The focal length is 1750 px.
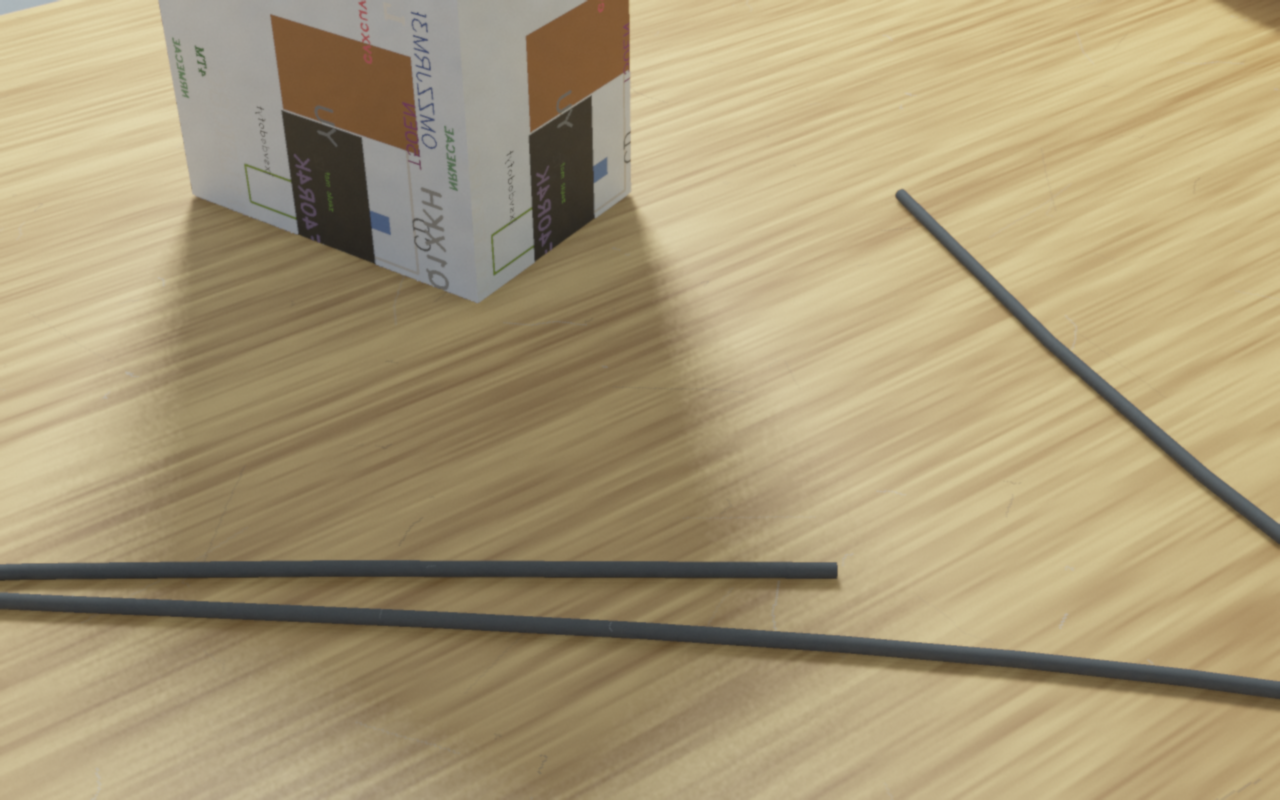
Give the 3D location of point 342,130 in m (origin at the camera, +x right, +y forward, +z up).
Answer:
(-0.066, 0.386, 0.059)

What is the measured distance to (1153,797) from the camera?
273 mm

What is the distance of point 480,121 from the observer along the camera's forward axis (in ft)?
1.204

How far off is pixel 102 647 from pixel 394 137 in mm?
131

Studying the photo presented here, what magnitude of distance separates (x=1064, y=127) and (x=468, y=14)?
18.0 centimetres

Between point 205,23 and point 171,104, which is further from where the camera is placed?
point 171,104

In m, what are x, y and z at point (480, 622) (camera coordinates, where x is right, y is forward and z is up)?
(-0.028, 0.303, -0.039)

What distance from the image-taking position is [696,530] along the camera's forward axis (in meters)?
0.326

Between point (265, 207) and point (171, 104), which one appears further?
point (171, 104)

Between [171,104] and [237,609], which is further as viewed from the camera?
[171,104]

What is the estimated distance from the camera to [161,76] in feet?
1.592

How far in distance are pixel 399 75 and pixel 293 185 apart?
0.052 m

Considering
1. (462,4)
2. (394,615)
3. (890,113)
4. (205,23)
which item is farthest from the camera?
(890,113)

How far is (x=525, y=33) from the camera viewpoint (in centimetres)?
37.0

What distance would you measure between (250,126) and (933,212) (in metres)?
0.163

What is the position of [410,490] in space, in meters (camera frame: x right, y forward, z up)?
(-0.044, 0.336, -0.017)

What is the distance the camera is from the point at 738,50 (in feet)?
1.632

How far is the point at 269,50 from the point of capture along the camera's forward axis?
1.268 ft

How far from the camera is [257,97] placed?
39.7 cm

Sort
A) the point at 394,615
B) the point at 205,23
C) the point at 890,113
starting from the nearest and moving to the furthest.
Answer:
the point at 394,615 < the point at 205,23 < the point at 890,113

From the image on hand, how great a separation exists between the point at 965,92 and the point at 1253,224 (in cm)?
9.2

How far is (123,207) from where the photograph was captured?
42.6 cm

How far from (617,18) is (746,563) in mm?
146
